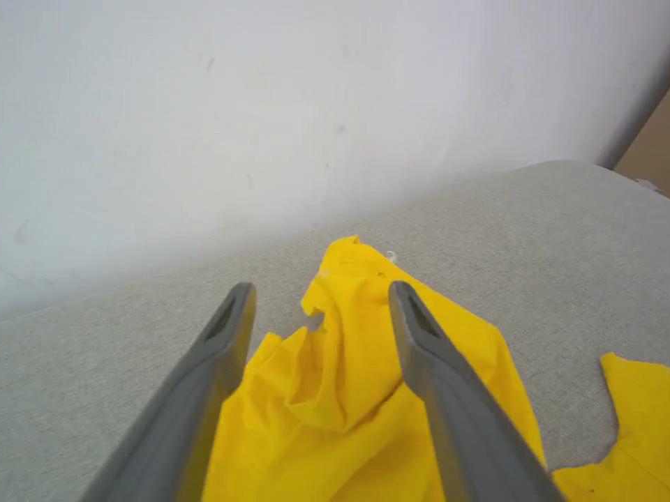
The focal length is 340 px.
> What's the z-distance of the spot at pixel x=318, y=44 from the camera?
a: 2.5 inches b: 12.8 inches c: 4.3 inches d: 7.4 inches
b
> What's the z-distance of the spot at pixel x=669, y=459 from the camera?
a: 4.0 inches b: 2.3 inches c: 7.1 inches d: 1.3 inches
c
> What's the z-distance of the spot at pixel x=87, y=268 from the camera?
a: 10.5 inches b: 14.7 inches
b
> What's the z-distance of the spot at pixel x=68, y=283 from the camera?
a: 14.7 inches b: 9.1 inches
a
> What's the z-distance of the spot at pixel x=128, y=203 from the camera?
a: 3.0 inches b: 13.6 inches c: 5.0 inches d: 8.2 inches
b
